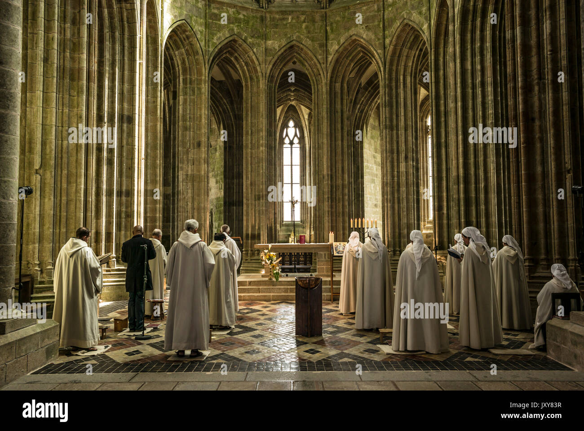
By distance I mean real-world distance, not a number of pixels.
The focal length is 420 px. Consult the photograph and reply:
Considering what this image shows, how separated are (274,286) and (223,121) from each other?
12881 mm

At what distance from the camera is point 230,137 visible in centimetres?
2188

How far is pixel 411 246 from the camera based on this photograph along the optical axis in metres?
5.93

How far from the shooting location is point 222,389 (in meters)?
4.11

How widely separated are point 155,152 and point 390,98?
922 cm

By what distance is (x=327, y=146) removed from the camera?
17.4 meters

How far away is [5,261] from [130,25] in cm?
927

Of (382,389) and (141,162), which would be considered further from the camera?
(141,162)

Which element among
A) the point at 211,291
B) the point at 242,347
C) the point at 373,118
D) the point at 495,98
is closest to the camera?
the point at 242,347

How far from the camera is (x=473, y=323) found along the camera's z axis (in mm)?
5758

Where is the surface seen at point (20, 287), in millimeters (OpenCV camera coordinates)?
(-3859, 1025, 6016)

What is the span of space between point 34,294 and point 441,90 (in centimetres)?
1278

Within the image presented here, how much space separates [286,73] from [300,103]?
6.68 feet

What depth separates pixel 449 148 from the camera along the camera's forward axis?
13.6m

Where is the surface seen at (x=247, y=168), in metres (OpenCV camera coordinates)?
(-1.86, -1.95, 17.59)

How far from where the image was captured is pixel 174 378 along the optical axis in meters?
4.52

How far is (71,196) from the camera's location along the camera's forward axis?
30.5ft

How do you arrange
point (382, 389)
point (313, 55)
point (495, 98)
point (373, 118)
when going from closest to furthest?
1. point (382, 389)
2. point (495, 98)
3. point (313, 55)
4. point (373, 118)

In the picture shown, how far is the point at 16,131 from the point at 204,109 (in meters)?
11.6

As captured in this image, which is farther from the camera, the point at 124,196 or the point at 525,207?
the point at 124,196

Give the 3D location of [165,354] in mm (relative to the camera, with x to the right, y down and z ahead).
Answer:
(-1705, 1868, 5707)

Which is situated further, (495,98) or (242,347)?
(495,98)

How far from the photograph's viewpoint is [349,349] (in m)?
5.98
